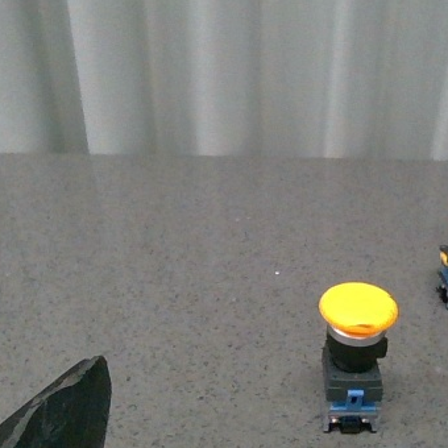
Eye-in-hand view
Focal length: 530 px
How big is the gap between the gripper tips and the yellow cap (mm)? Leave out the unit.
155
